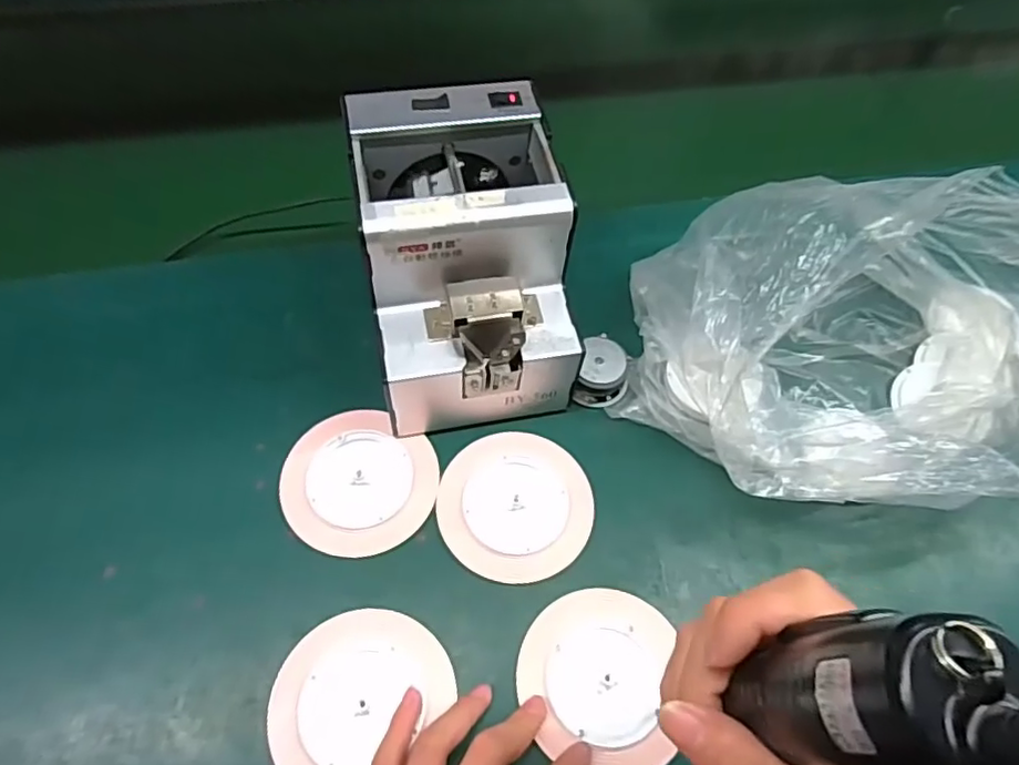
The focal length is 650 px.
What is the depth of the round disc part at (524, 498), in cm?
43.2
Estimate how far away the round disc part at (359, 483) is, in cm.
43.4
